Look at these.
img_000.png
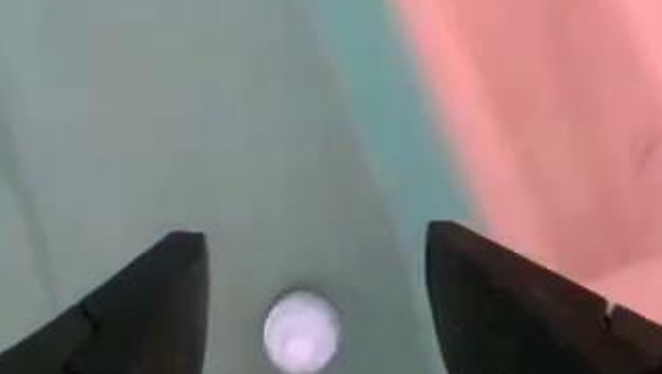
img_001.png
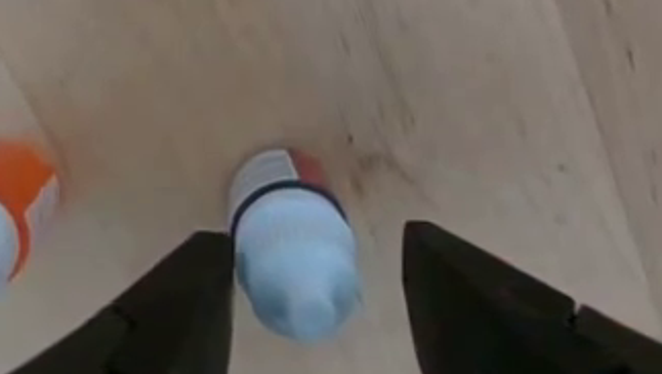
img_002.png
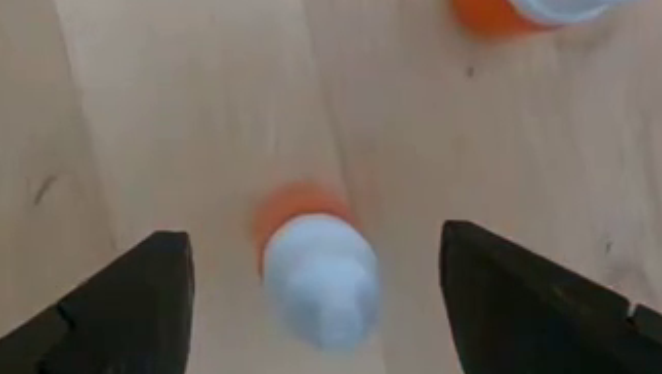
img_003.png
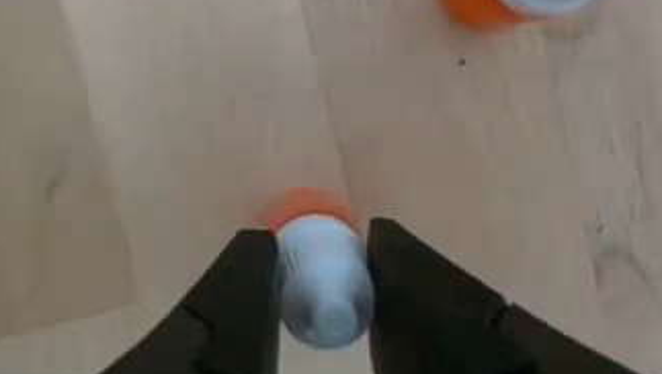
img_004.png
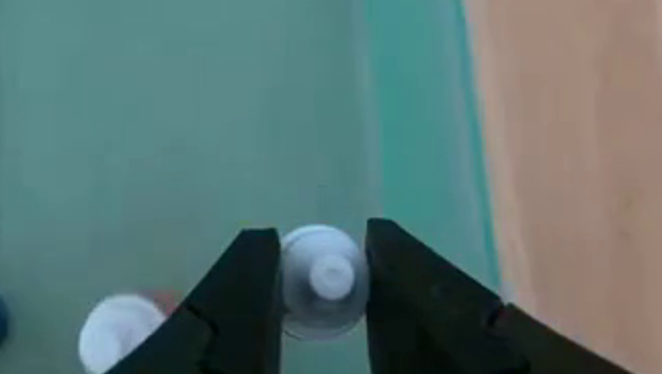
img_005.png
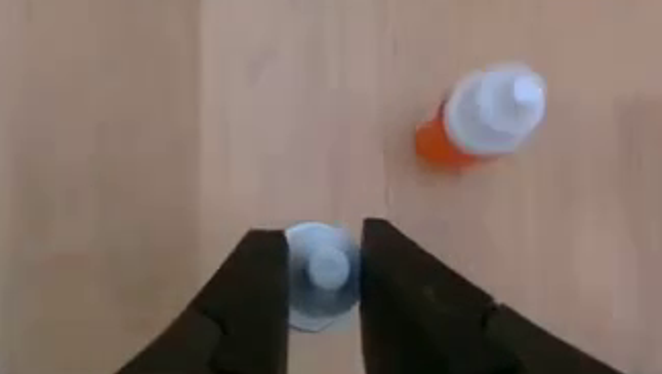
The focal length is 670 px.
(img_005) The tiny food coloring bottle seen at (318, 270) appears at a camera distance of 10.4 cm.
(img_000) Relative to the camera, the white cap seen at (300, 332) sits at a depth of 16.2 cm.
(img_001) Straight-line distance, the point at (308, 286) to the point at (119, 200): 4.9 cm.
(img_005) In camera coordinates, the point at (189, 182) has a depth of 16.5 cm.
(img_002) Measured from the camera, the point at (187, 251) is 9.4 cm away.
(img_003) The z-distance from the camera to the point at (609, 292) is 14.5 cm.
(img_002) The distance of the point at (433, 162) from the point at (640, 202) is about 4.2 cm.
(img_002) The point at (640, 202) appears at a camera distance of 13.8 cm.
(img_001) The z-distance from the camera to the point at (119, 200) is 11.7 cm.
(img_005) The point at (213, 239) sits 16.5 cm from the camera.
